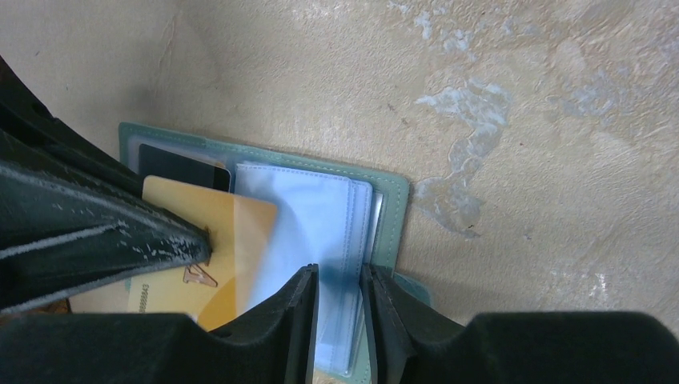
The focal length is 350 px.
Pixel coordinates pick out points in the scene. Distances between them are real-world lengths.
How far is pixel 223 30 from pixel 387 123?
0.294 ft

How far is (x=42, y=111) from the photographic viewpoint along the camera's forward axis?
0.442 feet

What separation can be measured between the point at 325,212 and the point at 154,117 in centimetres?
11.1

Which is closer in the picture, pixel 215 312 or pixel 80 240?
pixel 80 240

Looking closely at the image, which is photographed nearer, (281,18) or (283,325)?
(283,325)

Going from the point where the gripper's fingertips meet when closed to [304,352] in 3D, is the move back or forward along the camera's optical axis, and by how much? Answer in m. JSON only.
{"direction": "back", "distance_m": 0.044}

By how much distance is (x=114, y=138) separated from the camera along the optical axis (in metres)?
0.200

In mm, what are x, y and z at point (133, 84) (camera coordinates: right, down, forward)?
(-115, -61, 187)

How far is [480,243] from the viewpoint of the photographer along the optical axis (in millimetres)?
138

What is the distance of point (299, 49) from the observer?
14.9 centimetres

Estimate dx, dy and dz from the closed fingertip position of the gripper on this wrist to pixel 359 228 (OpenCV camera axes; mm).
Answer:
(8, -22, 5)

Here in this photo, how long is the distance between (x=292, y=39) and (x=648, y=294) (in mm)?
168

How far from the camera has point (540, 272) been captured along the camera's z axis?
132 millimetres

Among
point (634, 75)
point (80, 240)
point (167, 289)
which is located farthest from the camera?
point (167, 289)

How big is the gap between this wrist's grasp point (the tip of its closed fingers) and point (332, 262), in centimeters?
1.3

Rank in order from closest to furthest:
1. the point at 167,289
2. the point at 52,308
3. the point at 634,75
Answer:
the point at 634,75 < the point at 167,289 < the point at 52,308

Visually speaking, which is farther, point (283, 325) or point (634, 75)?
point (634, 75)

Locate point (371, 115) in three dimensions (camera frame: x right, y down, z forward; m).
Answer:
(0.011, -0.033, 0.144)

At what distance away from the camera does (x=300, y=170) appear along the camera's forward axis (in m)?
0.157

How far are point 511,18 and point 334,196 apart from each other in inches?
3.69

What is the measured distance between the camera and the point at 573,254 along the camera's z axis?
5.00 inches

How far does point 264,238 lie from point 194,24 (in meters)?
0.108

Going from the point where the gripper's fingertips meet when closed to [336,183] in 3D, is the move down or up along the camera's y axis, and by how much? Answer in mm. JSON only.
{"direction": "up", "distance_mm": 41}

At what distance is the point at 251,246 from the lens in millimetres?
161

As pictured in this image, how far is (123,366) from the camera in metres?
0.029

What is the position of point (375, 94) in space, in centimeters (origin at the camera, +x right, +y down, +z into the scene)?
(1.2, -4.2, 14.1)

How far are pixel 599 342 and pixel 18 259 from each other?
0.178 m
